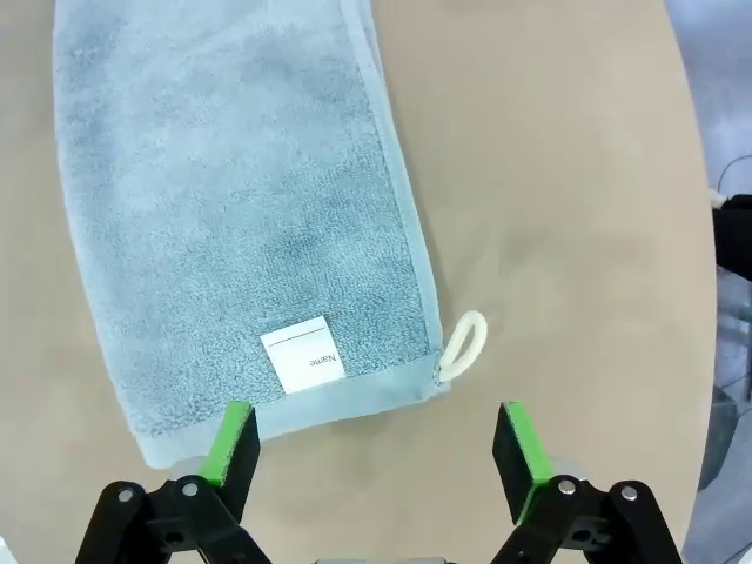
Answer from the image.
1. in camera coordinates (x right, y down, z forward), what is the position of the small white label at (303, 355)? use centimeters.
(-3.6, 3.1, 20.2)
